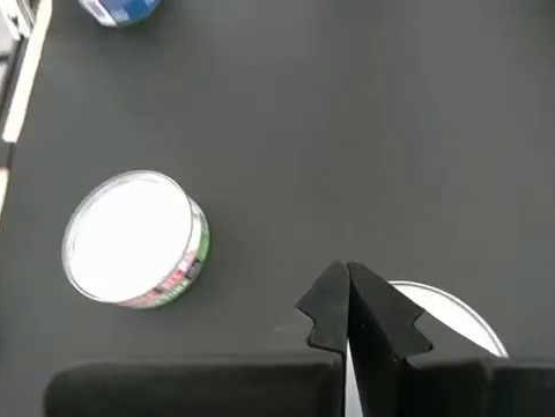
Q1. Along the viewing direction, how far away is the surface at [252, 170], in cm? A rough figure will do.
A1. 28 centimetres.

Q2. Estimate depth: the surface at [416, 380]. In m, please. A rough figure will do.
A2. 0.05 metres.

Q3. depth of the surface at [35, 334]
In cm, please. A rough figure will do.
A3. 27 centimetres.

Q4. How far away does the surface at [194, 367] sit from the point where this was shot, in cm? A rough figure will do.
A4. 3 centimetres.

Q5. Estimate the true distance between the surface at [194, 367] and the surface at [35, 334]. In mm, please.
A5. 290 millimetres.

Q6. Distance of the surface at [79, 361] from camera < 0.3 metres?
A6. Yes.

